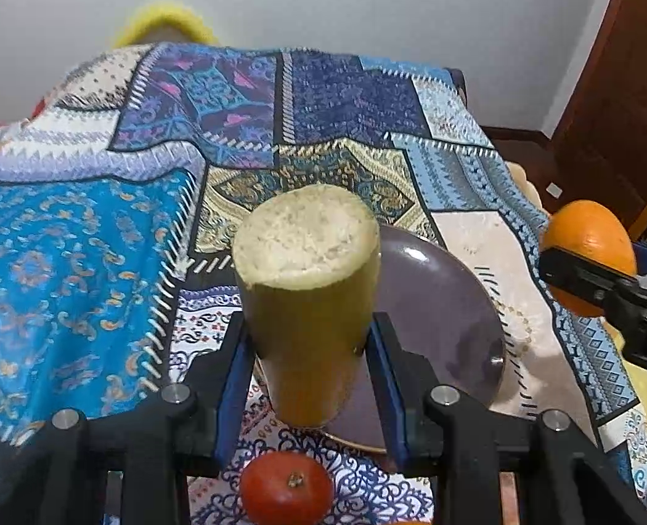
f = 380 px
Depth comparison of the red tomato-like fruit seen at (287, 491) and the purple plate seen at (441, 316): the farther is the purple plate.
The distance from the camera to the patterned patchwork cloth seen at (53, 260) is 23 centimetres.
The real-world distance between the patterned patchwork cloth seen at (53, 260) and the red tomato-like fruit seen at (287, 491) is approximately 22 centimetres.
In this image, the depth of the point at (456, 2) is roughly 120 centimetres.
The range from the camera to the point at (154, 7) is 91 centimetres.
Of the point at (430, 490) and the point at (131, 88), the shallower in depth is the point at (430, 490).
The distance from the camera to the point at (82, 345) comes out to 21 centimetres.
